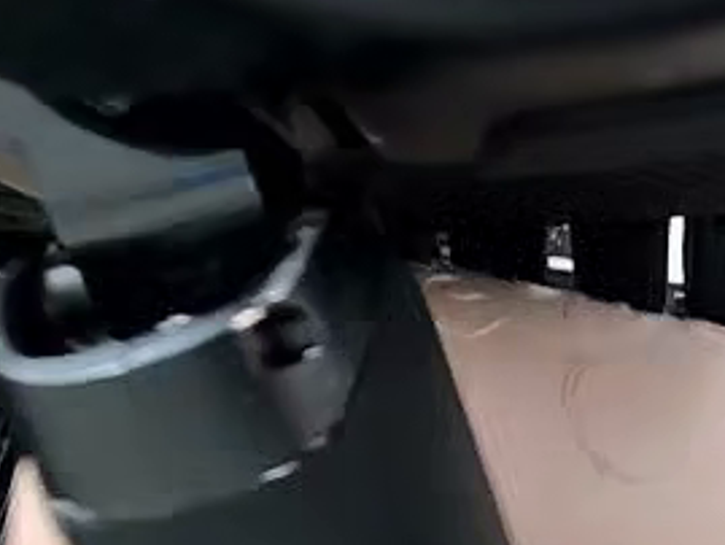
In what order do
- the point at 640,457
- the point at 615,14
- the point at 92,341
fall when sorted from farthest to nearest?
1. the point at 640,457
2. the point at 92,341
3. the point at 615,14

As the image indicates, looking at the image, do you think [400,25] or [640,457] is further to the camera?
[640,457]

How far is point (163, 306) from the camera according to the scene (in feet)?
0.232

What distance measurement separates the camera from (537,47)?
53mm

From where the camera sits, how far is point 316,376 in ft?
0.212

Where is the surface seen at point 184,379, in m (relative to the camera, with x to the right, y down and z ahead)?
(-0.013, 0.008, 0.063)

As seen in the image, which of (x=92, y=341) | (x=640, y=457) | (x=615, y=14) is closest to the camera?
(x=615, y=14)

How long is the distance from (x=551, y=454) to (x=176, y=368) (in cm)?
5.3

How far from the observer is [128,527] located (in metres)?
0.068

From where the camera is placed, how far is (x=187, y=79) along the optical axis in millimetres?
60

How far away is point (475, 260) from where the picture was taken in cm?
12.0

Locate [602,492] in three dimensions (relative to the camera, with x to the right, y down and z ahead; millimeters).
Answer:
(30, 27, 97)

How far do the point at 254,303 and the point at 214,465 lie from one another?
0.013 metres

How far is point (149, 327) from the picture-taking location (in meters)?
0.071

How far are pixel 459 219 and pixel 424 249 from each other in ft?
0.038

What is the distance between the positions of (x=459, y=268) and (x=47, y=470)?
0.198 ft

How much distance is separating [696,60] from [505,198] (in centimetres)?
2.5

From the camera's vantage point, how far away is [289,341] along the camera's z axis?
0.209ft

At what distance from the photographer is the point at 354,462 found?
0.067 meters

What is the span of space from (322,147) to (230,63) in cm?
1.1

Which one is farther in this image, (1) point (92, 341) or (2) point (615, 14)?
(1) point (92, 341)

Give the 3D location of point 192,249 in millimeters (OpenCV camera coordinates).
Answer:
(-13, -1, 69)
